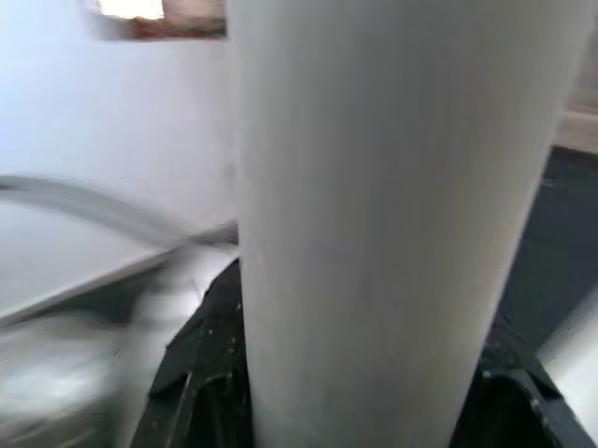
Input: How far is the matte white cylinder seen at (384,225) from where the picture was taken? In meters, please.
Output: 0.050
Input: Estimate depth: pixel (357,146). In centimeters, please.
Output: 4.8
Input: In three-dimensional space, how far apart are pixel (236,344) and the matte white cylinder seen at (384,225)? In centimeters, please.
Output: 3.1
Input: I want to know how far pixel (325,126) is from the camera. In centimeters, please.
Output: 4.8
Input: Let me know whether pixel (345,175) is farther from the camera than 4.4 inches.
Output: No
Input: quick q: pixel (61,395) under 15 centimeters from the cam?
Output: No
